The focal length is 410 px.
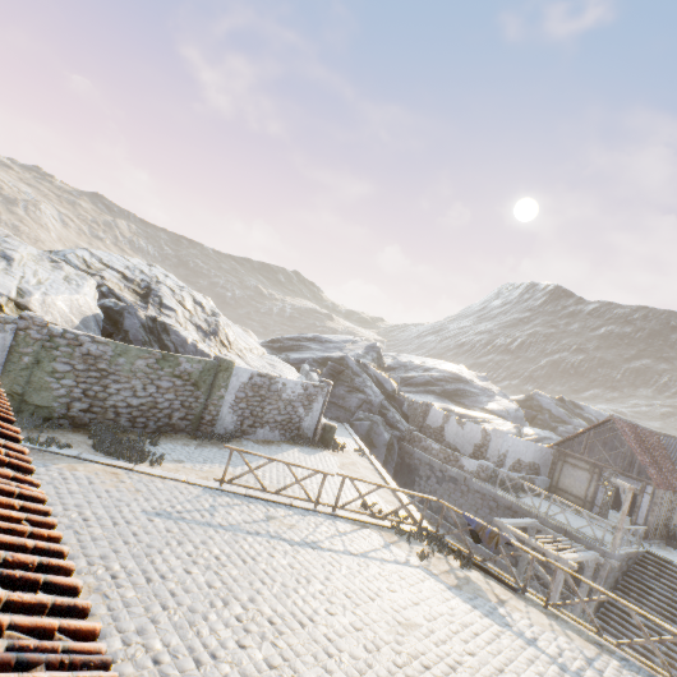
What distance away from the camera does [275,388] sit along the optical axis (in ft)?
60.9

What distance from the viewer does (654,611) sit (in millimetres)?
16804

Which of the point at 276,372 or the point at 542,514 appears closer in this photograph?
the point at 542,514

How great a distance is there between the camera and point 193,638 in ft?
20.8

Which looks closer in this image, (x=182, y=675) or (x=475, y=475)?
(x=182, y=675)

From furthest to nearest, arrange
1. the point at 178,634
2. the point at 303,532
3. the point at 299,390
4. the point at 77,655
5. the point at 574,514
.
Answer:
the point at 574,514
the point at 299,390
the point at 303,532
the point at 178,634
the point at 77,655

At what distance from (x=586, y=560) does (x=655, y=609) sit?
3.76 metres

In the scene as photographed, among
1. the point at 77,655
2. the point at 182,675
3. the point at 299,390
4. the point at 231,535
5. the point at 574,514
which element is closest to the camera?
the point at 77,655

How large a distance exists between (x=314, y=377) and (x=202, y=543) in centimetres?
1552

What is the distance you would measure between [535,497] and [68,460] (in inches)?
928

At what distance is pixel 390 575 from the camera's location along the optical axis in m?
9.89

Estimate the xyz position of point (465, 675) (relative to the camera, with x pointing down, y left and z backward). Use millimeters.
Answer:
(6064, -2295, -7161)

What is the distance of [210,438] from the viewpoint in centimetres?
1602

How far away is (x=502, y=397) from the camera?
41.1m

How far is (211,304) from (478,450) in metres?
20.2

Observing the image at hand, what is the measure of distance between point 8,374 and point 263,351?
2192 cm

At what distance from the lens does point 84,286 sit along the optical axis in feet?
54.8

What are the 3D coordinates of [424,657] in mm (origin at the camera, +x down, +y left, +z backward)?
(5848, -1590, -7329)

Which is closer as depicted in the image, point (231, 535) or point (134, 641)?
point (134, 641)

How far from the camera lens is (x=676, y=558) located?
19299 mm

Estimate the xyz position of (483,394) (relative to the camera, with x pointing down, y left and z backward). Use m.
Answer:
(5.73, -14.69, -40.48)

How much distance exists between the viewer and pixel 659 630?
52.6 feet

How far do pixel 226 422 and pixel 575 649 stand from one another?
44.1 feet
